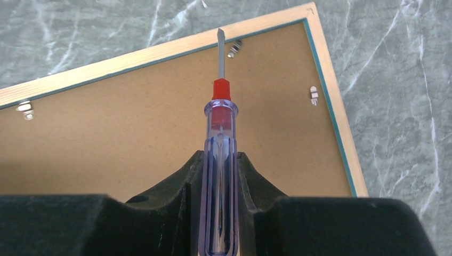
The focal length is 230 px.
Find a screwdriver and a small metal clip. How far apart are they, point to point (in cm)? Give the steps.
Screwdriver: at (218, 221), depth ≈ 11.3 cm
Small metal clip: at (25, 108), depth ≈ 24.0 cm
Difference in the image plane ≈ 21.9 cm
Depth difference = 24.0 - 11.3 = 12.7 cm
Total distance = √(difference in the image plane² + depth difference²) = √(21.9² + 12.7²) = 25.3 cm
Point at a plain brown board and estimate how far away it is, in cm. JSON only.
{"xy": [115, 133], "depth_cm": 25.4}
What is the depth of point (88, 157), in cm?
25.1
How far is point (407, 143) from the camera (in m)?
0.304
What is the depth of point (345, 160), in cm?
29.2
